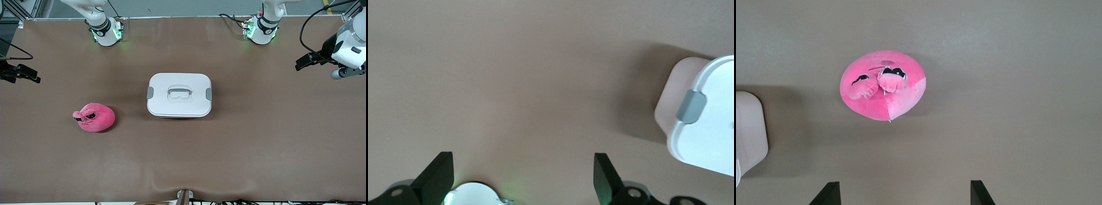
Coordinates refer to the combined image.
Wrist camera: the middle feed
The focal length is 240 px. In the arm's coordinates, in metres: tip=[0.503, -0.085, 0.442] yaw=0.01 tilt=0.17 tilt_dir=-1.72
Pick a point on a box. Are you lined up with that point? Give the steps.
Box: pixel (703, 116)
Where the gripper would land: (538, 54)
Offset right in the image ≈ 0.323 m
Offset up in the image ≈ -0.099 m
Image right, in the arm's axes = (cos(yaw), sin(yaw)) = (cos(0.01), sin(0.01)) = (1.000, 0.010)
Image up, in the arm's axes = (-sin(yaw), cos(yaw)) = (-0.010, 1.000)
Move = offset right × image right + offset up × image up = 0.323 × (1.000, 0.010) + (-0.099) × (-0.010, 1.000) = (0.324, -0.096) m
Target = tip + move = (0.503, -0.085) + (0.324, -0.096) = (0.827, -0.181) m
Length of the move = √(0.324² + (-0.096)²) = 0.338 m
Lined up (within 0.02 m)? 0.338 ≥ 0.02, so no
